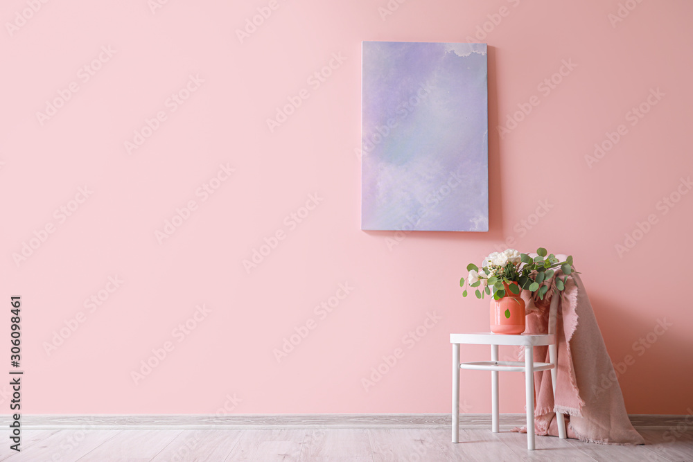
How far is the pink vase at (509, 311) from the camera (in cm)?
203.7
